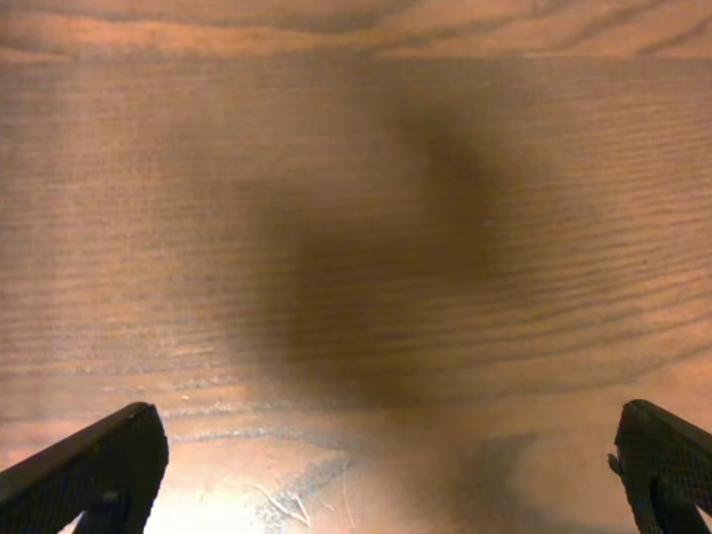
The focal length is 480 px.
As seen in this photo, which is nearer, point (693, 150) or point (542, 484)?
point (542, 484)

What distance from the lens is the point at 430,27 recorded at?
9.49 inches

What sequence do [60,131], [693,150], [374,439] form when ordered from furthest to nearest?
[693,150]
[60,131]
[374,439]

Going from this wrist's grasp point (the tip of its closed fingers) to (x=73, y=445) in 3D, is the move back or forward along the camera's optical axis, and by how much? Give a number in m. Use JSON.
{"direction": "back", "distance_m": 0.019}

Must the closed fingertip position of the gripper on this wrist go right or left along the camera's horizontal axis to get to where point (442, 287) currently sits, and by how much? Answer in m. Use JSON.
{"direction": "right", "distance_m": 0.034}

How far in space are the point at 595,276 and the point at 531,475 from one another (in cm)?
9.3

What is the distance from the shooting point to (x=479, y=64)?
238 mm

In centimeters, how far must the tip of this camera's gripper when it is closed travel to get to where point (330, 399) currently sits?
10.5

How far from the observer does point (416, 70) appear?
0.235 metres

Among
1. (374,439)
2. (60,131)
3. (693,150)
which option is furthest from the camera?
(693,150)

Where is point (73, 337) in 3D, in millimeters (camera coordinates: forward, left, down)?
(196, 112, 28)

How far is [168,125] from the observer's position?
219mm

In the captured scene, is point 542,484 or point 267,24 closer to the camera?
point 542,484

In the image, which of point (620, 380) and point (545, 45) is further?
point (545, 45)

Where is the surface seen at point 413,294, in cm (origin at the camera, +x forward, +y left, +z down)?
(20.9, -2.5, 1.2)

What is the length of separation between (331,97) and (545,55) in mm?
114

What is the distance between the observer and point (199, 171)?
21.5cm

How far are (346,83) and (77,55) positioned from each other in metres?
0.123

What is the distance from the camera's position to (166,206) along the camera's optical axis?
211mm

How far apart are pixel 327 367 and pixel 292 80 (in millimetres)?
134

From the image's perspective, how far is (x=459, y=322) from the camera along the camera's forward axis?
0.207m

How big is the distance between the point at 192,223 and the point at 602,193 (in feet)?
0.627

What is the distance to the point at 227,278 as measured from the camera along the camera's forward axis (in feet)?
0.673

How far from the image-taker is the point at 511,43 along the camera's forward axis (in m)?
0.242

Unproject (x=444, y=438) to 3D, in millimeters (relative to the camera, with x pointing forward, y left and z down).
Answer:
(196, -36, 70)

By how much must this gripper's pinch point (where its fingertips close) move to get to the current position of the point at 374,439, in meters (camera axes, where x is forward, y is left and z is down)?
(0.099, -0.003, 0.035)

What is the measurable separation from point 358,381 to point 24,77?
0.199 metres
